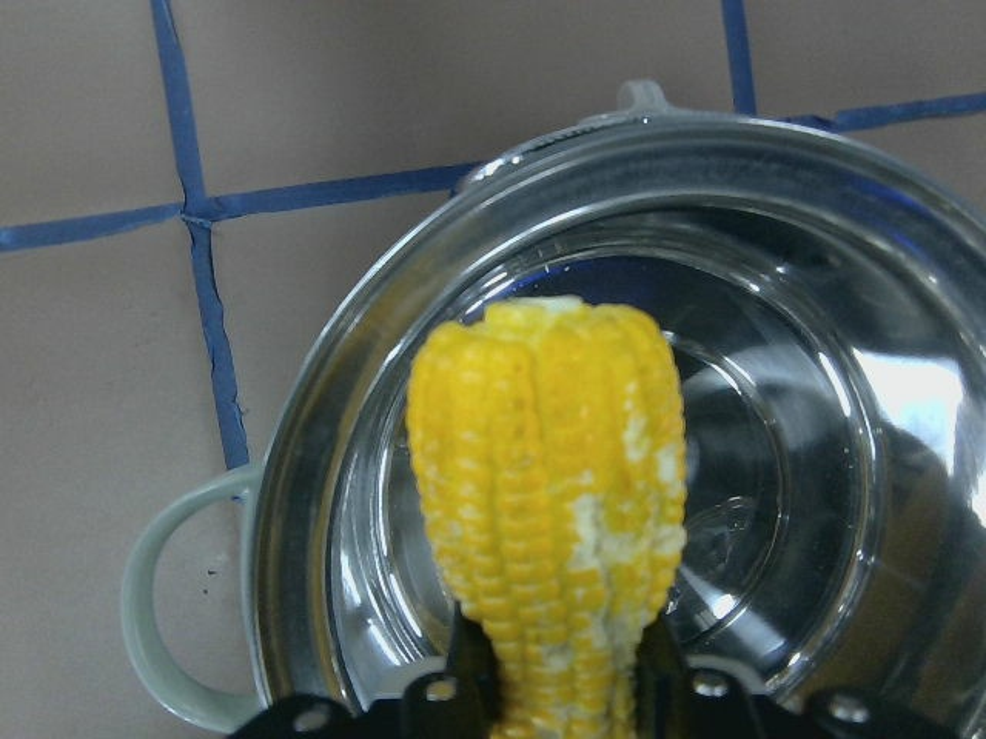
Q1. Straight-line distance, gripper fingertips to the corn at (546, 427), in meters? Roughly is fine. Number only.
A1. 0.06

